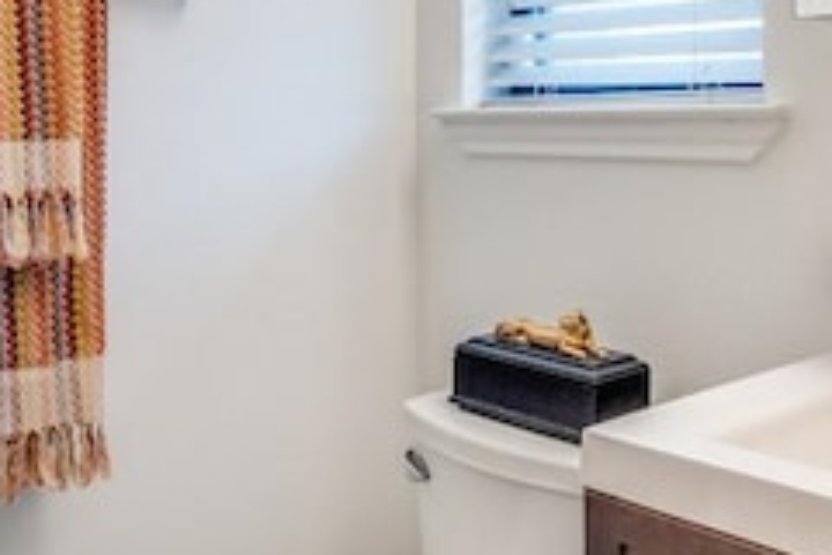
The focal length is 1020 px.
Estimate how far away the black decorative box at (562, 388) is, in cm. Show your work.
Endpoints: (451, 376), (650, 403)
Physical size ≈ 25.3 cm
Apparent size = √((650 - 451)² + (403 - 376)²) = 201 px
Distance from the camera = focal length · physical size / apparent size = 1020 · 25.3 / 201 = 128.4 cm
